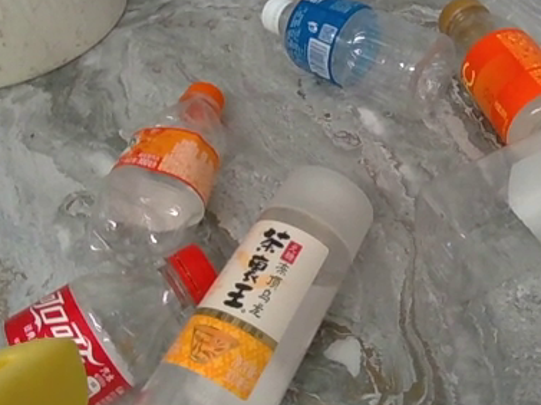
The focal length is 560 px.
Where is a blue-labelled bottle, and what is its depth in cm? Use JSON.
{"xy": [398, 65], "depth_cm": 38.5}
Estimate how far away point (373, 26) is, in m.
0.40
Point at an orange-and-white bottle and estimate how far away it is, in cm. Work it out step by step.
Pixel: (510, 75)
Edges: (468, 89), (534, 43)
Apparent size = sqrt((534 - 468)^2 + (89 - 43)^2) = 80 px
Real size: about 5.3 cm
Distance = focal length * real size / apparent size = 560 * 5.3 / 80 = 37.1 cm
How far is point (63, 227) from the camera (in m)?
0.37
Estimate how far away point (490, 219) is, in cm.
35.0
